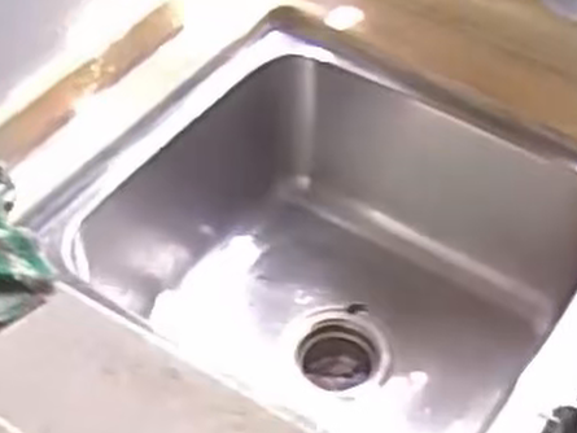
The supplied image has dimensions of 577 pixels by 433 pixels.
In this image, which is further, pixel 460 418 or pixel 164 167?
pixel 164 167

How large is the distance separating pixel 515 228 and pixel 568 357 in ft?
0.806

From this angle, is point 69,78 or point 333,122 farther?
point 333,122

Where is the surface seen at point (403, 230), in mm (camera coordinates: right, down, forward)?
(123, 15, 1069)

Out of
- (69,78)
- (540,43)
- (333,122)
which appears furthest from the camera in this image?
(333,122)

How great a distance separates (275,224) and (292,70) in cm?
17.7

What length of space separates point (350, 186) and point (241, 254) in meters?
0.139

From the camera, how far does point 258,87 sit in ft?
3.516

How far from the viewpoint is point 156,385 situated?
28.84 inches

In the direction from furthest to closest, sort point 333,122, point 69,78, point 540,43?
point 333,122 > point 540,43 > point 69,78

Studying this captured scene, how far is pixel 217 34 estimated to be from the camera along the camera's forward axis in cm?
117.0

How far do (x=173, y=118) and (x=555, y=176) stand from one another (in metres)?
0.358

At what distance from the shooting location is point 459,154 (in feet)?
3.277

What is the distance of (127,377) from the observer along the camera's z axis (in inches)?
28.88

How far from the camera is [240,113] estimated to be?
1.100 meters

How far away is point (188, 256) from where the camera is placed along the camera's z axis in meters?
1.066

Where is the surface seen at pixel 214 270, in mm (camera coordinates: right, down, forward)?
(-77, 57, 1078)

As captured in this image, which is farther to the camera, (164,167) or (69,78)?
(164,167)

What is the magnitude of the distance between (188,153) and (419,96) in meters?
0.284

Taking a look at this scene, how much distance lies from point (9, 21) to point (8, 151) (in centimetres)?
58.7

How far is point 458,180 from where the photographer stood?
1015 millimetres

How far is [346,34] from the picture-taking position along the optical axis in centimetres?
101.6

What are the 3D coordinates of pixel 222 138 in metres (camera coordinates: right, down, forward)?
(-0.071, -0.085, 1.123)
